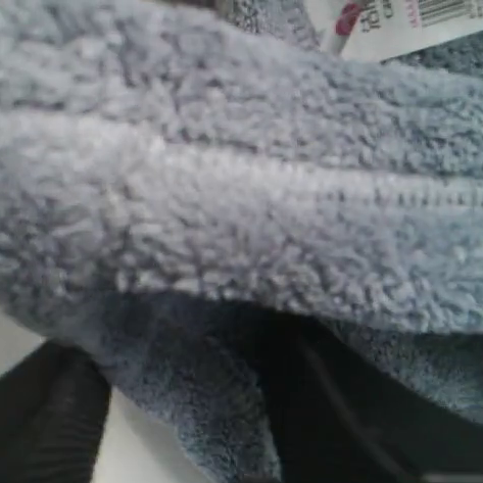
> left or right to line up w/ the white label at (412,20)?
right
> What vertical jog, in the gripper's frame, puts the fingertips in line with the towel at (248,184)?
up: 5.3 cm
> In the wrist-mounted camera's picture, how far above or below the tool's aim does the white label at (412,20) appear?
up: 7.4 cm
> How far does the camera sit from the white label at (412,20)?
12.9 cm
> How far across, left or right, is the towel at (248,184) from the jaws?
right: 0.7 cm
